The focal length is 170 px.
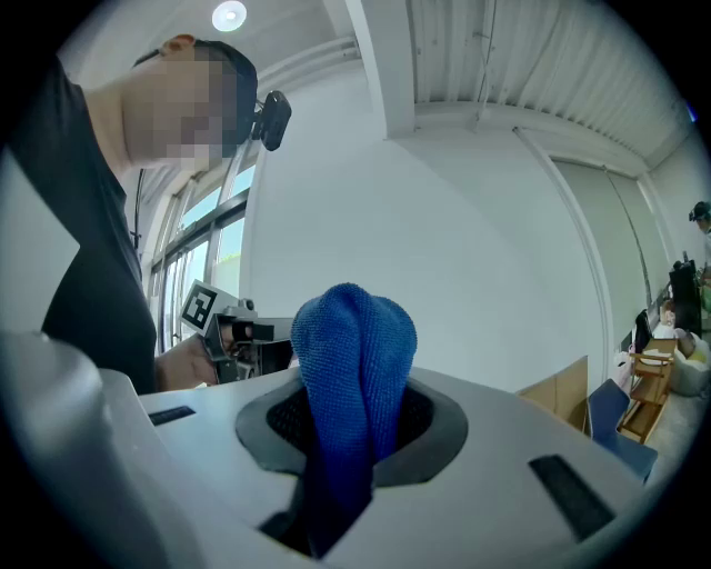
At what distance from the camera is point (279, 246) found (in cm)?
96.6

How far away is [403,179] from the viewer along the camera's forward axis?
34.07 inches

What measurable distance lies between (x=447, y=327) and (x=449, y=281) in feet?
0.685

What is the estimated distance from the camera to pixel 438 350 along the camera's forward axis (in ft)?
2.209

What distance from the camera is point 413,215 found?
0.816 metres

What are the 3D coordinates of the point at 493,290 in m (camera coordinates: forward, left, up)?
(0.663, -0.649, -0.046)

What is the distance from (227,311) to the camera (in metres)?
0.194

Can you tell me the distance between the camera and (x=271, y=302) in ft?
2.957

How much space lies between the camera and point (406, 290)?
75.6 cm

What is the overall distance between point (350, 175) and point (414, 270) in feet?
2.348

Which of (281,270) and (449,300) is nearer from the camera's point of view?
(449,300)

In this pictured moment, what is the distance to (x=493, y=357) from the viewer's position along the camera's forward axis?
0.607 meters

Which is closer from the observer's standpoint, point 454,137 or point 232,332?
point 232,332

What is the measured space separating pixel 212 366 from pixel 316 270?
72.8 centimetres

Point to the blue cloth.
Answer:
(353, 367)

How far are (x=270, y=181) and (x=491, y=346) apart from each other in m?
1.752

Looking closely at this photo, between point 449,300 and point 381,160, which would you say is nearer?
point 449,300

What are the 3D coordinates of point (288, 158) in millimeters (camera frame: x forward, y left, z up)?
(1127, 553, 995)
